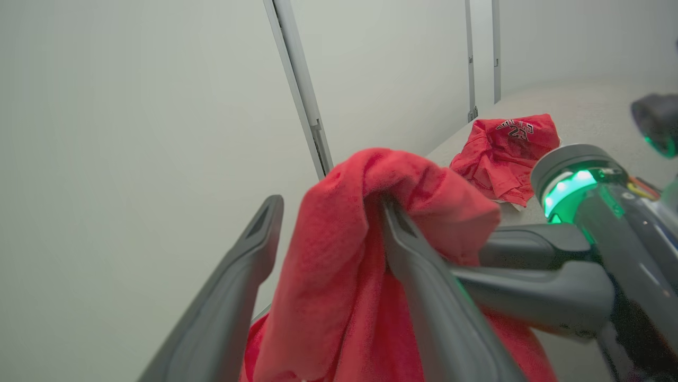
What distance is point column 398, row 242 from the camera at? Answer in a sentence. Measured from the camera, point column 398, row 242 is 7.5 cm away.
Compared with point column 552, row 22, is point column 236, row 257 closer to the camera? yes
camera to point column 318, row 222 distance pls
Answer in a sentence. The camera's distance to point column 318, row 222 comes out to 8.1 cm.
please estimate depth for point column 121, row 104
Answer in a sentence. From the viewpoint of this photo, point column 121, row 104 is 45.4 cm away.
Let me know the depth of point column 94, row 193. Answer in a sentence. The camera is separated from point column 94, row 193 by 44.5 cm.
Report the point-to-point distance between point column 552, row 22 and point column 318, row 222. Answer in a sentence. The vector from point column 552, row 22 to point column 318, row 222 has a length of 156.2 cm.
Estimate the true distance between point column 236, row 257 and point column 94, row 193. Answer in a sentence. Going straight from point column 236, row 257 to point column 94, row 193 covers 54.9 cm.
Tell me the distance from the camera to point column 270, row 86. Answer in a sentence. Seen from the camera, point column 270, row 86 lies at a depth of 65.3 cm.
